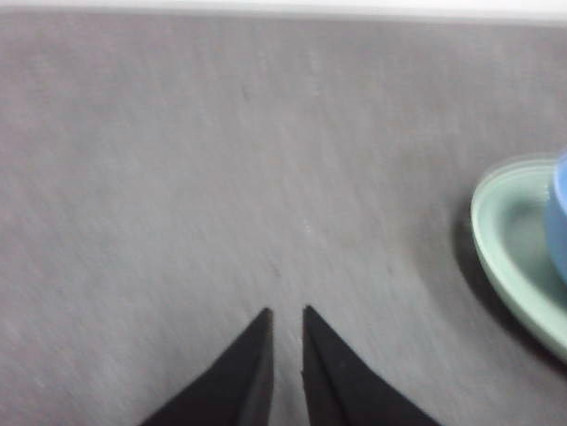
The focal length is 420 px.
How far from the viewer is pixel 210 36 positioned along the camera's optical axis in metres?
0.583

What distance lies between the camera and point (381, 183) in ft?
1.127

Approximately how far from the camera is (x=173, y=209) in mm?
304

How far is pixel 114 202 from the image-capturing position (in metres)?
0.305

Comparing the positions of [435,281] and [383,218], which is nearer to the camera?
[435,281]

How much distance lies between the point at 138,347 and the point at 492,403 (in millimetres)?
178

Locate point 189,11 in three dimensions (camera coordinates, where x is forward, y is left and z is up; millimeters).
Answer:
(655, 143, 306)

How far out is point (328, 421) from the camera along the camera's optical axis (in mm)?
83

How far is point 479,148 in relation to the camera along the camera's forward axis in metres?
0.397

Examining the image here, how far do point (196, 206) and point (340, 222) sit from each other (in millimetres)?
105

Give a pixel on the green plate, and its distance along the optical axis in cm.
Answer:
(506, 244), 29.3 cm

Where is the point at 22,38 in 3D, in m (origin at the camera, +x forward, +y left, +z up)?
(0.534, 0.323, 0.216)

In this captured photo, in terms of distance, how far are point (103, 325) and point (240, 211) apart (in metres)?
0.119

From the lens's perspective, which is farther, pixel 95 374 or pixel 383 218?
pixel 383 218

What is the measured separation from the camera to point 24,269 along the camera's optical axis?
254 millimetres

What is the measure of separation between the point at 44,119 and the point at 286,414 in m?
0.338

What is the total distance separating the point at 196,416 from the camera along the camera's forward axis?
0.236 ft

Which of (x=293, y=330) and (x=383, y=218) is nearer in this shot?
(x=293, y=330)
